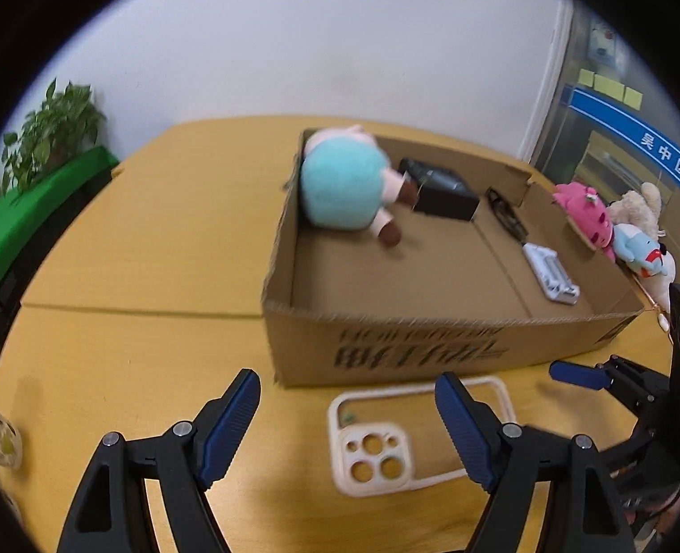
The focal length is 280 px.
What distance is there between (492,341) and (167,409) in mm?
232

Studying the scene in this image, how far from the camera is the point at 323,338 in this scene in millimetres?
135

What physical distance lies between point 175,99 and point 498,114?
44.05 inches

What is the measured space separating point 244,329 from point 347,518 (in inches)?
6.41

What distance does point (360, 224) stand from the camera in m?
0.280

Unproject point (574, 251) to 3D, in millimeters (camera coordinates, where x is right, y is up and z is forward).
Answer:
(378, 50, 324)

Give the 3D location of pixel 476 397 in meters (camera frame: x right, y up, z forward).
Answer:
(0.111, -0.097, 0.189)

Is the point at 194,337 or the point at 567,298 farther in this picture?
the point at 567,298

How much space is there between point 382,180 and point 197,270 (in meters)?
0.203

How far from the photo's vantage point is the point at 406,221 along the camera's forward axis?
1.135 feet

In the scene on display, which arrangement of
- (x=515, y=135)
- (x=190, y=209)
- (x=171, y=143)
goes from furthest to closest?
1. (x=515, y=135)
2. (x=171, y=143)
3. (x=190, y=209)

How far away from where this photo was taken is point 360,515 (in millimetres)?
124

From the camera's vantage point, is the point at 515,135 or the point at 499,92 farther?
the point at 515,135

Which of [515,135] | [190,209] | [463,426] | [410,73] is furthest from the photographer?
[515,135]

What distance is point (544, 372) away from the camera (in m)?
0.210

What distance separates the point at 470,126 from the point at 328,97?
0.508 m

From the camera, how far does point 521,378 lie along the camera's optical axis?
20.5cm

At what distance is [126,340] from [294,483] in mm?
187

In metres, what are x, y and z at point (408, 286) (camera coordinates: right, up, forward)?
(0.067, -0.010, 0.262)

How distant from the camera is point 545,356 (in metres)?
0.196

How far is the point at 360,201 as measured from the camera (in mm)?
260

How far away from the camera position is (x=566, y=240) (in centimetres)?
34.2

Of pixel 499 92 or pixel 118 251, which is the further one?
pixel 499 92
